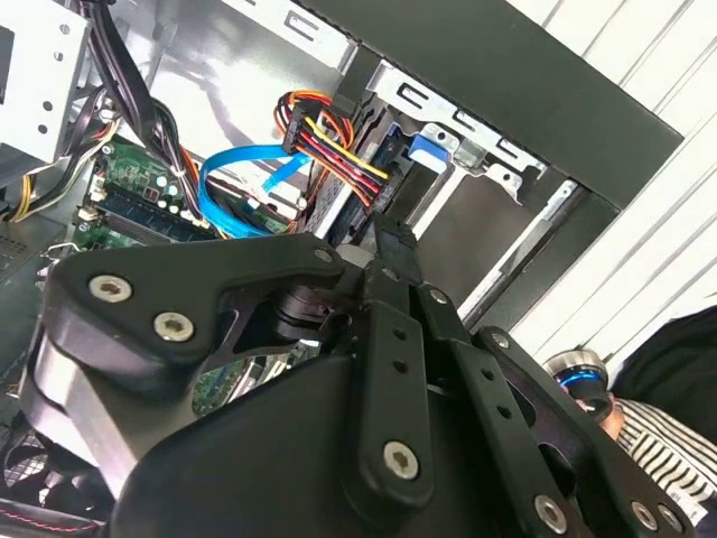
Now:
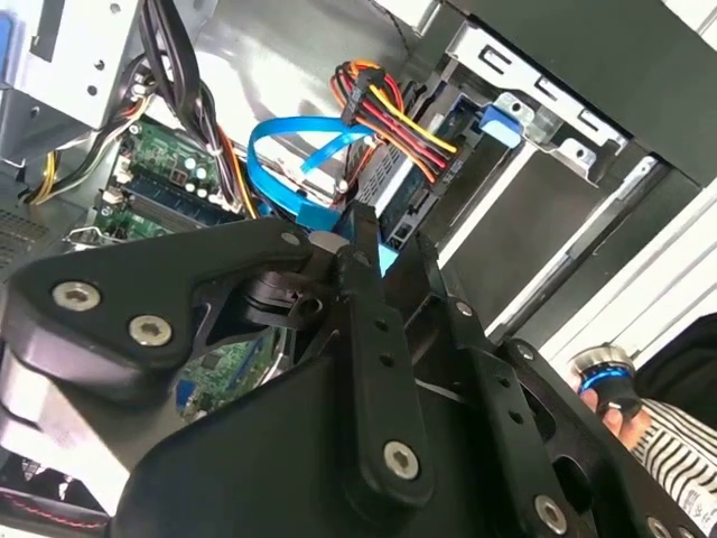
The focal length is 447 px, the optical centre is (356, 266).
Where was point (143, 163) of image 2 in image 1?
[117, 181]
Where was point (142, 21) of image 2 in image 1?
[95, 58]
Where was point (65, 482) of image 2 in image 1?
[46, 488]
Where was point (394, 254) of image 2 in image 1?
hidden
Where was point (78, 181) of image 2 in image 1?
[57, 198]
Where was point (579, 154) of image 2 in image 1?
[506, 177]
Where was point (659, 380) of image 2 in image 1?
[642, 381]
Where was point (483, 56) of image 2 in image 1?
[401, 93]
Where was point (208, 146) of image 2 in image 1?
[172, 167]
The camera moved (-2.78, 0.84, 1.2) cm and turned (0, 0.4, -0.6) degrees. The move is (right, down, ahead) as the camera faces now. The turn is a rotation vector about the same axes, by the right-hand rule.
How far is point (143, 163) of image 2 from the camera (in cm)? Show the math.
Same point in image 1: (117, 181)
Lens distortion: small
With the camera's turn undone = (117, 181) rotated by (0, -0.4, 0.6) degrees = (114, 178)
Disparity in x = 114 - 143 = -29 px
Pixels from centre = 114 - 356 = -242 px
Depth = (focal length * move right - pixels from centre * move ahead) / disparity = (447 * (-2.78) - (-242) * 1.2) / (-29) = (-1242.66 - (-290.4)) / (-29) = -952.26 / (-29) = 32.8 cm
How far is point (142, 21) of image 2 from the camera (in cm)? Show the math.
Same point in image 1: (95, 58)
Lens distortion: small
With the camera's turn undone = (95, 58) rotated by (0, -0.4, 0.6) degrees = (93, 54)
Disparity in x = 93 - 142 = -49 px
Pixels from centre = 93 - 356 = -263 px
Depth = (focal length * move right - pixels from centre * move ahead) / disparity = (447 * (-2.78) - (-263) * 1.2) / (-49) = (-1242.66 - (-315.6)) / (-49) = -927.06 / (-49) = 18.9 cm
